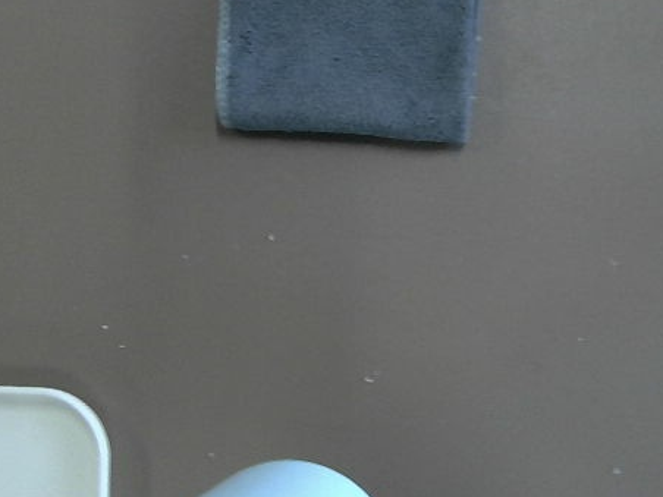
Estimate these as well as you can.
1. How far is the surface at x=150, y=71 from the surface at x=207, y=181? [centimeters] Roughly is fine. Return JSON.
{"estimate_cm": 6}
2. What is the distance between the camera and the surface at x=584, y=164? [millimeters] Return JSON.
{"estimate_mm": 325}
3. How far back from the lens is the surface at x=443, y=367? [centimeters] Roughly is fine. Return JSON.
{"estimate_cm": 33}
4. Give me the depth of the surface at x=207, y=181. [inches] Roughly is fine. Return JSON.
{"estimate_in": 14}
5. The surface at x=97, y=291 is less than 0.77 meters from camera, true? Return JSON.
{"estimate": true}
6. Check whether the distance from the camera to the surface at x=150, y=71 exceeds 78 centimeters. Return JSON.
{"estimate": false}
